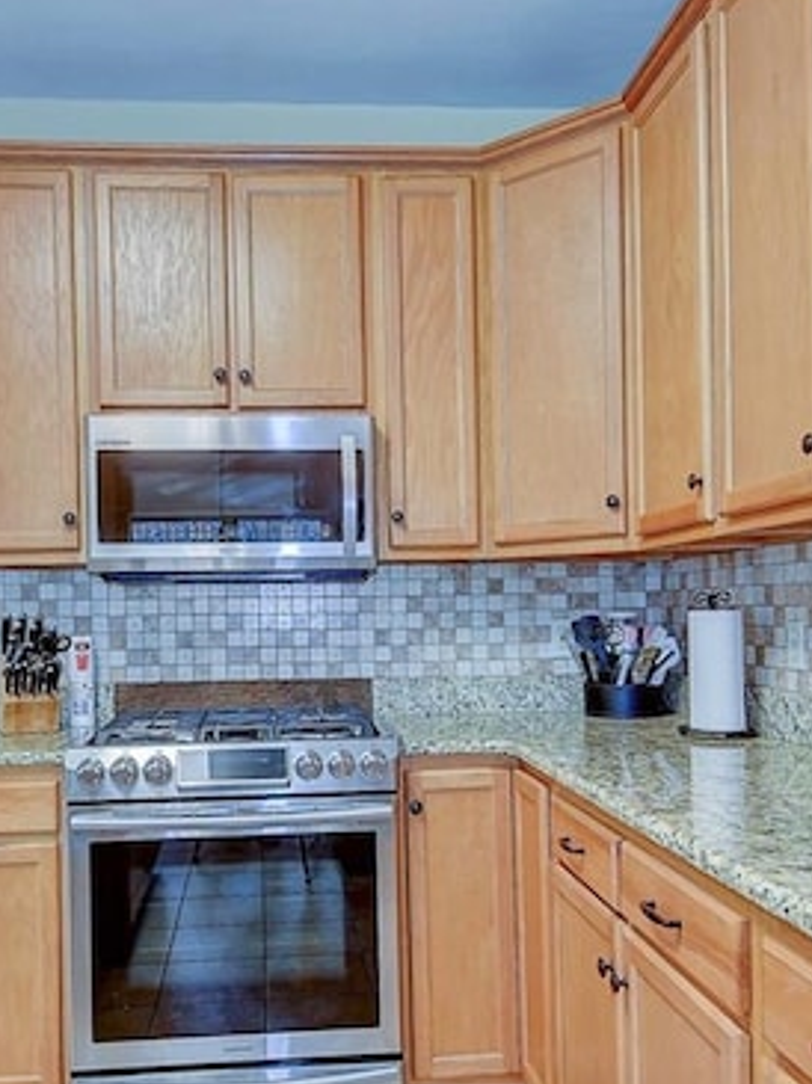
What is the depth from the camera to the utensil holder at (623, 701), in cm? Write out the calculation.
Edges: (584, 700), (669, 704)
Real size across the line of sight: about 22.3 cm
Size in pixels = sqrt((669 - 584)^2 + (704 - 700)^2) = 85 px
Focal length: about 980 px
Distance = focal length * real size / size in pixels = 980 * 22.3 / 85 = 257.1 cm
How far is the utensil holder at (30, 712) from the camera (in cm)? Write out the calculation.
Edges: (0, 716), (61, 714)
Real size across the line of sight: about 15.8 cm
Size in pixels = sqrt((61 - 0)^2 + (716 - 714)^2) = 61 px
Distance = focal length * real size / size in pixels = 980 * 15.8 / 61 = 253.8 cm
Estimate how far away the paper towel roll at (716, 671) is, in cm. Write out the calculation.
Edges: (717, 607), (716, 736)
Real size across the line of sight: about 28.5 cm
Size in pixels = sqrt((717 - 716)^2 + (736 - 607)^2) = 129 px
Distance = focal length * real size / size in pixels = 980 * 28.5 / 129 = 216.5 cm
